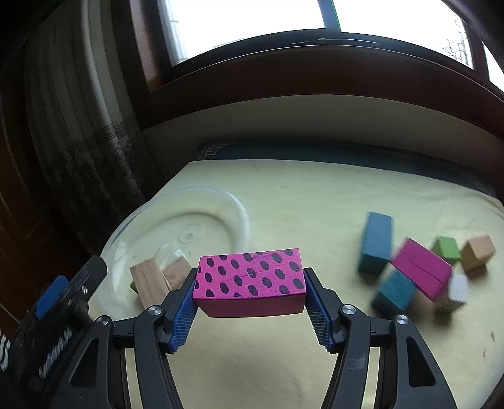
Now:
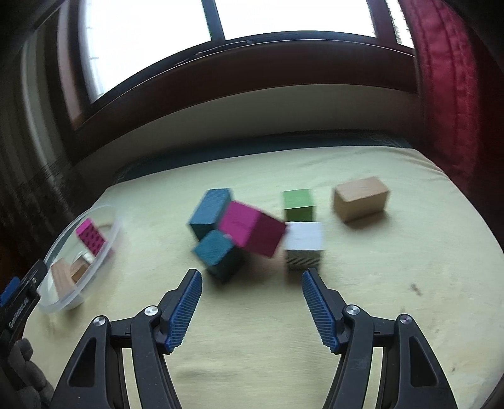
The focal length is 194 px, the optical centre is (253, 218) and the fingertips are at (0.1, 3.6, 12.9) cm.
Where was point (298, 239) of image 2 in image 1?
[455, 290]
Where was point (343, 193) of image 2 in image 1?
[474, 248]
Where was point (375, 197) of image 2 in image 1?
[488, 256]
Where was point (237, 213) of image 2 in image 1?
[416, 255]
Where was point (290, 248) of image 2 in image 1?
[451, 298]
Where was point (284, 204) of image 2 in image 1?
[442, 251]
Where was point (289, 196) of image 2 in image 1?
[443, 243]
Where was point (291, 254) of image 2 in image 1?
[448, 302]
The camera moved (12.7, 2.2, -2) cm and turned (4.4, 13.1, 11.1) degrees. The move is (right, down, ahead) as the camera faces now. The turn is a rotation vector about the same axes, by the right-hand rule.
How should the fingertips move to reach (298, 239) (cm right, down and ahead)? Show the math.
In image 1: (455, 290)
Lens distortion: too large to triangulate
Estimated depth ≈ 13.9 cm
Right of the camera = (x − centre x) × depth ÷ focal length = (298 − 253) × 13.9 ÷ 194 = 3.2 cm
Down from the camera = (y − centre y) × depth ÷ focal length = (239 − 218) × 13.9 ÷ 194 = 1.5 cm
From the fingertips = (right, down, depth) − fingertips = (3.2, 1.5, 13.9) − (0.1, 3.6, 12.9) = (3.1, -2.1, 1.0) cm
Between the fingers? maybe
